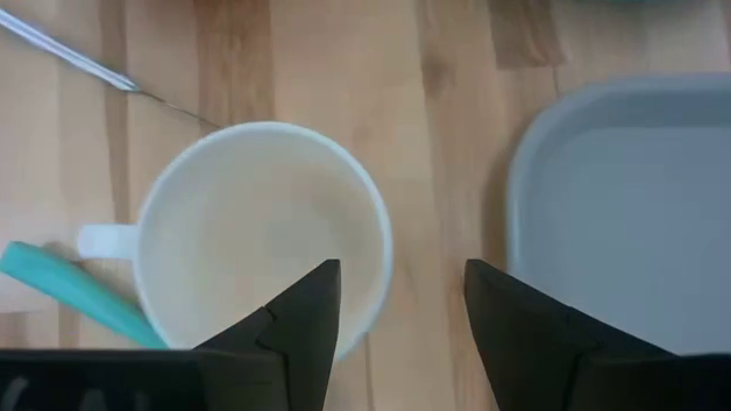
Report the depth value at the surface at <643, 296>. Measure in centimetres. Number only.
19.7

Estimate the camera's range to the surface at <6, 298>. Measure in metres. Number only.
0.212

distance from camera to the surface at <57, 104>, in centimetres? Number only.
22.3

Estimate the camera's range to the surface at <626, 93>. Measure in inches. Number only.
7.5

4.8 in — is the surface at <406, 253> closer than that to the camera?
No.

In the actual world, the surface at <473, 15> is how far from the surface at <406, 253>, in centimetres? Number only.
14.0

